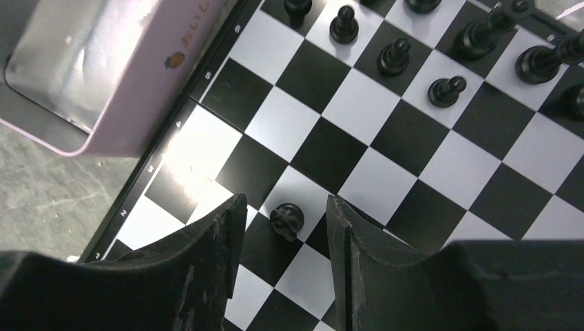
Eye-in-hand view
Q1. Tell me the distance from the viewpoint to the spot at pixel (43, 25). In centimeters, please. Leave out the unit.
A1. 19.8

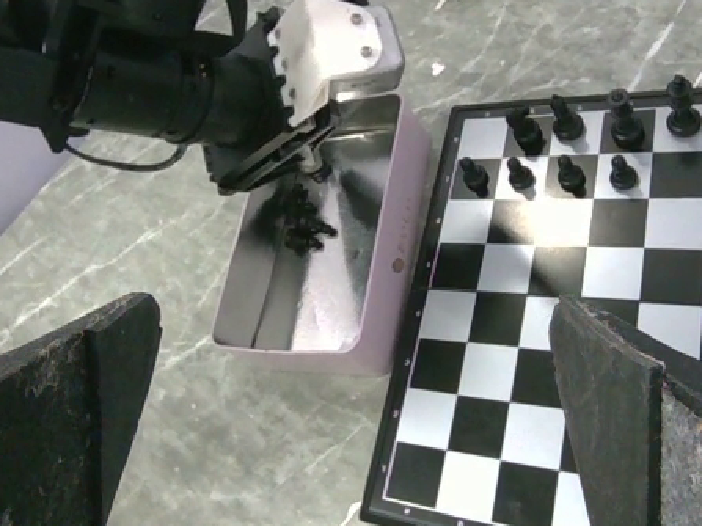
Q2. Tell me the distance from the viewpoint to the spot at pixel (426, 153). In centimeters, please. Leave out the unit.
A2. 48.4

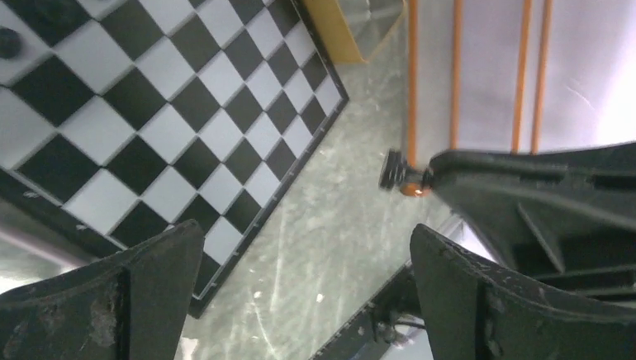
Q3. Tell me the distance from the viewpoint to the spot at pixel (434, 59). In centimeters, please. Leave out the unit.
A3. 59.3

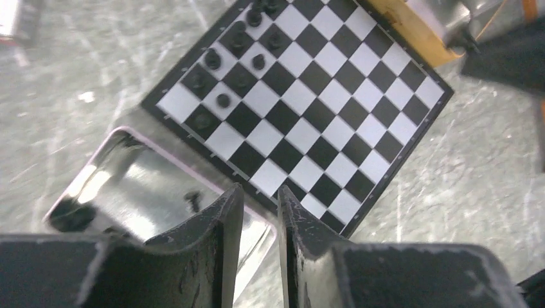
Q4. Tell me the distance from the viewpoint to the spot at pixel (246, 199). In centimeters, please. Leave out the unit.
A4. 31.6

